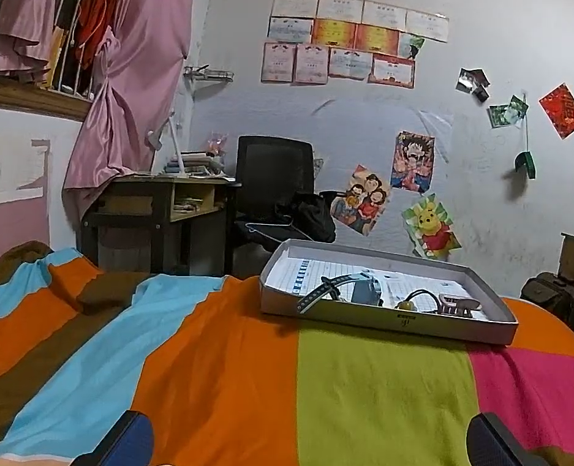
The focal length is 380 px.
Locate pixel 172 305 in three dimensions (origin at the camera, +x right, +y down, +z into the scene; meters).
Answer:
(-0.200, 0.120, 0.624)

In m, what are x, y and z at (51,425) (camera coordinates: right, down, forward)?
(-0.280, 0.204, 0.331)

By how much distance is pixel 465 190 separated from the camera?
2251mm

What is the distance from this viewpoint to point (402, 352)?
1.382 ft

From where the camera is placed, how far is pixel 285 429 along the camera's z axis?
0.334 m

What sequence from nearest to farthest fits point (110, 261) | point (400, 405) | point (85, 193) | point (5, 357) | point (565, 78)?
point (400, 405) → point (5, 357) → point (85, 193) → point (110, 261) → point (565, 78)

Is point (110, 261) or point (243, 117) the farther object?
point (243, 117)

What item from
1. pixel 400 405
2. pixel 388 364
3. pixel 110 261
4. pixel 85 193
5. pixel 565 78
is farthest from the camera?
pixel 565 78

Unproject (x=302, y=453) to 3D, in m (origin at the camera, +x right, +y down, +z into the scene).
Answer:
(0.013, 0.205, 0.310)

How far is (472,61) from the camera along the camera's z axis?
215.2cm

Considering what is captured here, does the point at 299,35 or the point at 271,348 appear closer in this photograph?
the point at 271,348

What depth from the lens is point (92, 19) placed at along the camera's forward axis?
3.736 feet

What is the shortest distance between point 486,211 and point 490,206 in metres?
0.047

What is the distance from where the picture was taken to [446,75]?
2184mm

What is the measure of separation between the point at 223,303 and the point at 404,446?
318 mm

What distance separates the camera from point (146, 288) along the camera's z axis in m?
0.750

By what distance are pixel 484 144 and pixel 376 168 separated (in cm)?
76.4

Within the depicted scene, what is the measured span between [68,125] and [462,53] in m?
2.316

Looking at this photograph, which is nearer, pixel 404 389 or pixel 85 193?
pixel 404 389

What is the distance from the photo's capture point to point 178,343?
1.488ft

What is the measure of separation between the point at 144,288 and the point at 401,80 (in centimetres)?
210.7

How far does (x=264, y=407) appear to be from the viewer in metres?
0.351

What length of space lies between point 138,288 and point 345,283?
0.491m
